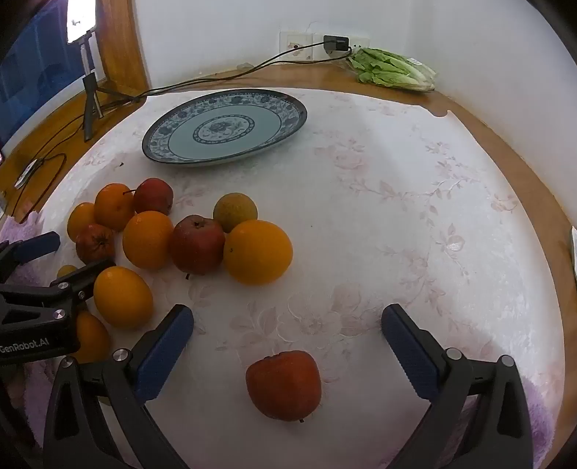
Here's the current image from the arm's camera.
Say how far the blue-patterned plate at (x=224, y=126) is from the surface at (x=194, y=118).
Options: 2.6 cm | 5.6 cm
5.6 cm
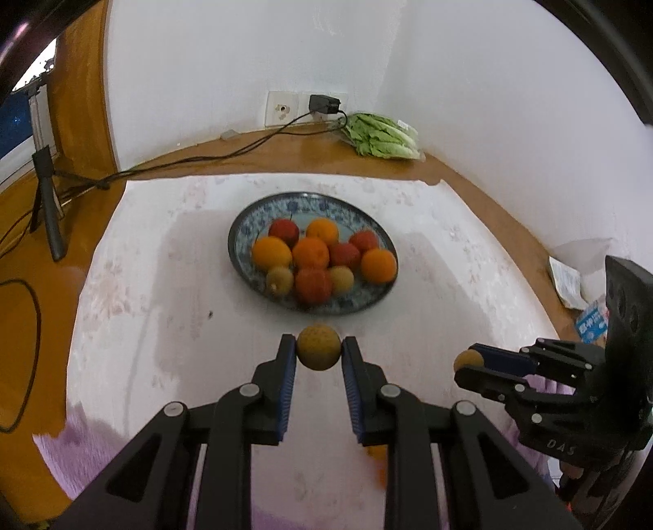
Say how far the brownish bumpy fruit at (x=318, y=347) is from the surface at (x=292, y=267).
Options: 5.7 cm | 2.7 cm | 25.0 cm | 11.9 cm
11.9 cm
